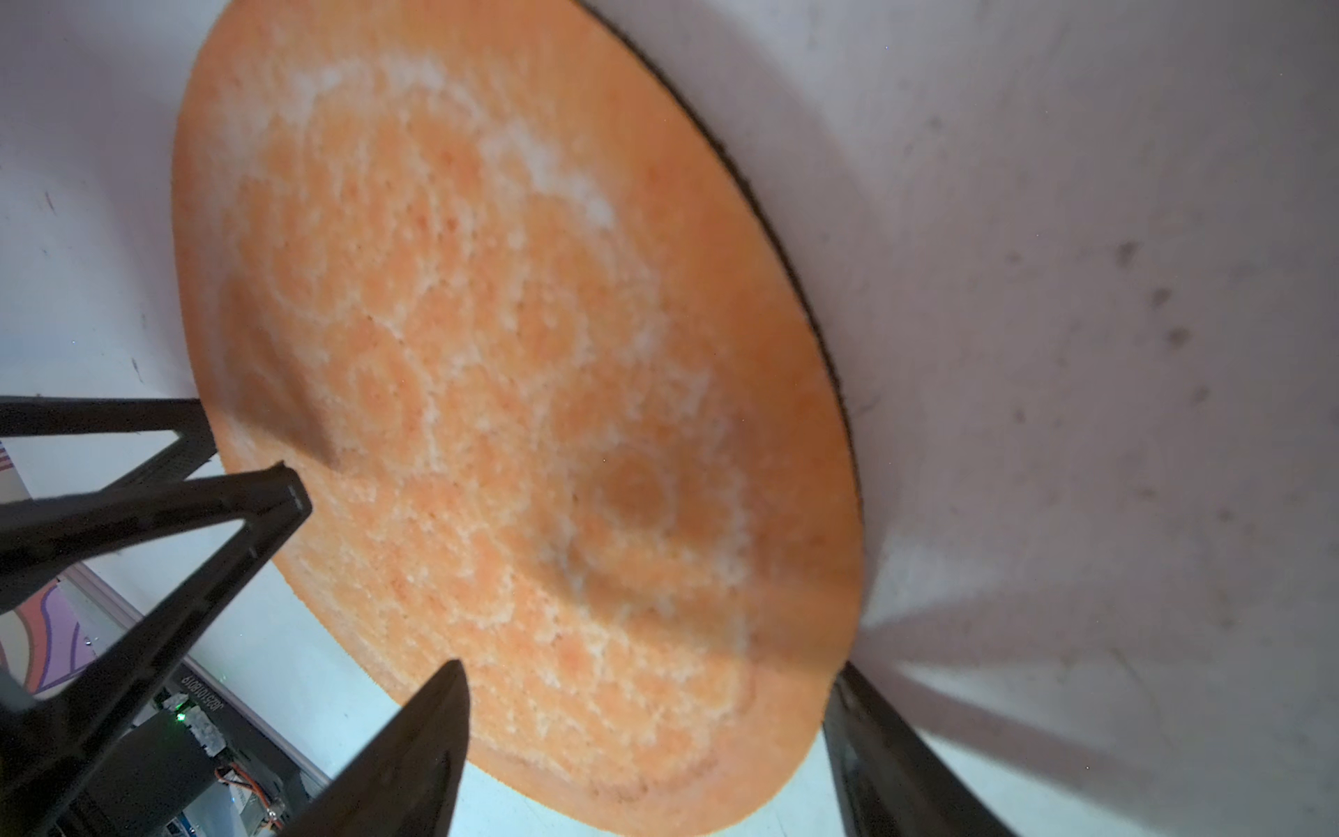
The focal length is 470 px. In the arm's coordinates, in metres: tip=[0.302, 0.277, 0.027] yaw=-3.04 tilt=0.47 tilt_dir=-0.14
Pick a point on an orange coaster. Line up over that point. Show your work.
Orange coaster: pixel (495, 312)
Spot straight below the gripper: (676, 648)
Gap right in the image ≈ -0.032 m
Gap up in the image ≈ 0.068 m
Image right, in the arm's axes = (cos(yaw), sin(yaw)) = (cos(-3.04), sin(-3.04)) = (-0.995, -0.101)
Image up, in the arm's axes = (-sin(yaw), cos(yaw)) = (0.101, -0.995)
Move = gap right · image right + gap up · image up = -0.032 · (-0.995, -0.101) + 0.068 · (0.101, -0.995) = (0.039, -0.064) m
Goal = tip + move = (0.302, 0.277) + (0.039, -0.064) = (0.341, 0.213) m
Distance to move = √(0.039² + (-0.064)²) = 0.075 m
Lined up before the move (within 0.02 m)? 0.075 ≥ 0.02, so no
